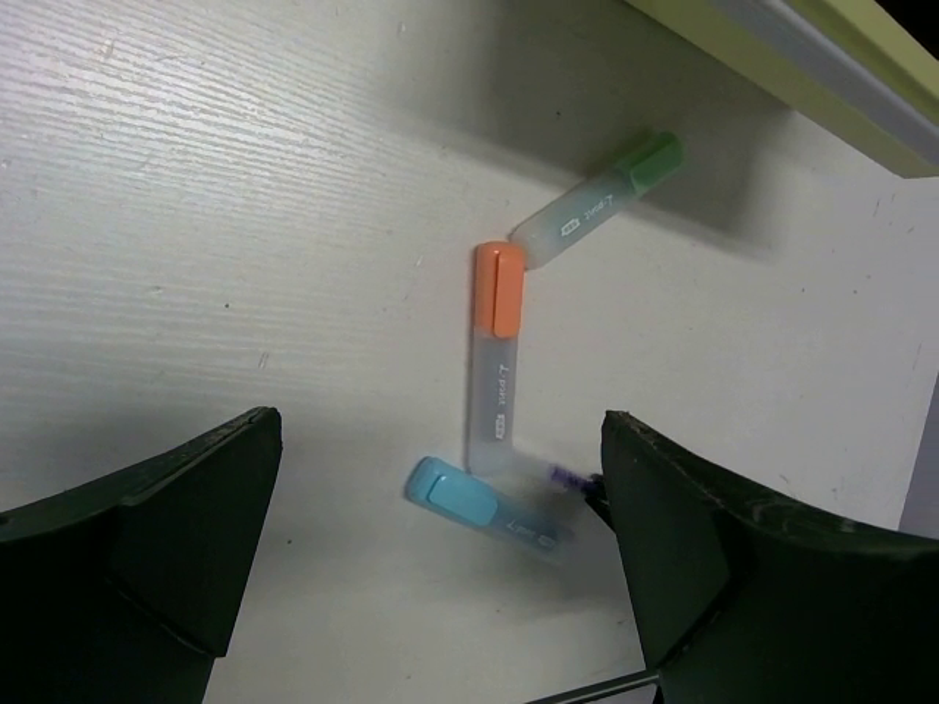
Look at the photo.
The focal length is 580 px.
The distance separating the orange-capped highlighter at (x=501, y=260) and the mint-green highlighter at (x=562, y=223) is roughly 0.043 meters.
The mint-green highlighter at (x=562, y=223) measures 0.022 meters across.
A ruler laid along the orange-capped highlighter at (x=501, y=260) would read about 0.122 meters.
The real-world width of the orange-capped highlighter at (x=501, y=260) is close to 0.021 meters.
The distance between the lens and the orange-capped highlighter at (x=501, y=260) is 0.270 meters.
